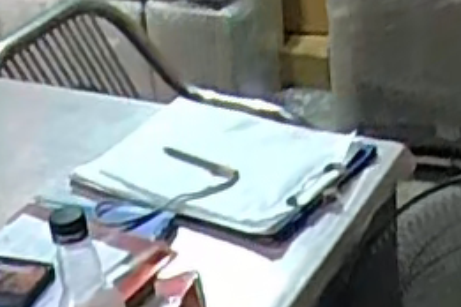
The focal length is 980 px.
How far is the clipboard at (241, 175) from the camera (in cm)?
120.9
